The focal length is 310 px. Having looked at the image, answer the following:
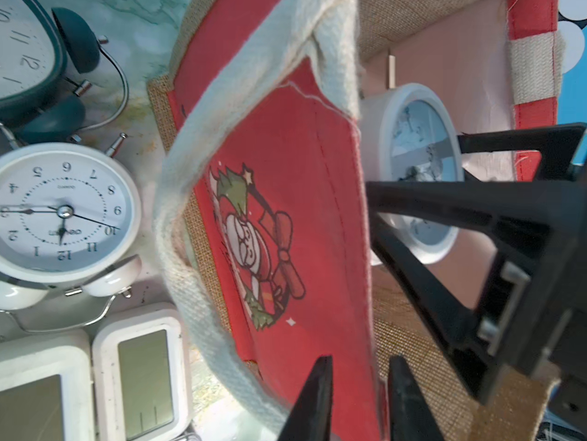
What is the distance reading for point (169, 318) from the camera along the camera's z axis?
0.835ft

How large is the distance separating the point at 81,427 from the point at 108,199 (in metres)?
0.126

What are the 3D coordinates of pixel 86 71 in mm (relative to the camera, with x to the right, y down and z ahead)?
(-133, -93, 229)

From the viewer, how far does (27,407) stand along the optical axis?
208 mm

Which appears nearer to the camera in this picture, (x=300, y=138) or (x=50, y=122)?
(x=300, y=138)

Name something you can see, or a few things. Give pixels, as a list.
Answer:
- white round alarm clock (416, 167)

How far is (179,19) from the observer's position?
0.925 feet

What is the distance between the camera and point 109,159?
0.717 ft

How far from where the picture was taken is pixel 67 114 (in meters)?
0.213

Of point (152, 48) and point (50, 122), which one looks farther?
point (152, 48)

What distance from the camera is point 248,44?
0.294 ft

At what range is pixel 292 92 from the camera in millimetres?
91

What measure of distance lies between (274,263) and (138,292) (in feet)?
0.584

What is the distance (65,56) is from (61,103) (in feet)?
0.083

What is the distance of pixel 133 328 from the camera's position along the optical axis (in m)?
0.246

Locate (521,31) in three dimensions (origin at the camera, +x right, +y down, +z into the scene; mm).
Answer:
(159, -124, 184)

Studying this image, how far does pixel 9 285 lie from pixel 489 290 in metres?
0.242

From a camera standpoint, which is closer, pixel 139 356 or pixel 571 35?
pixel 139 356
